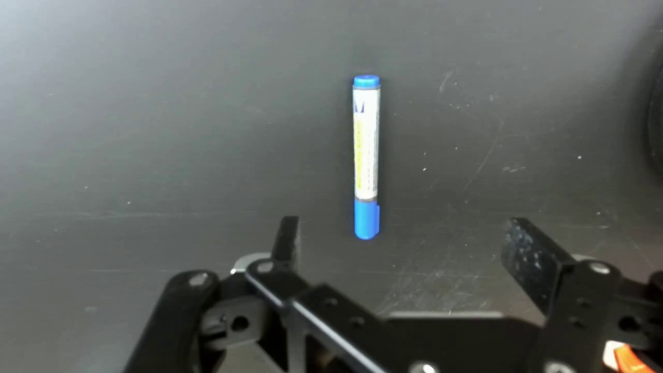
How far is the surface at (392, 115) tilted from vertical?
90 degrees
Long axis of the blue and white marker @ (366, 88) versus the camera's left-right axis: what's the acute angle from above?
87 degrees
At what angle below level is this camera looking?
64 degrees
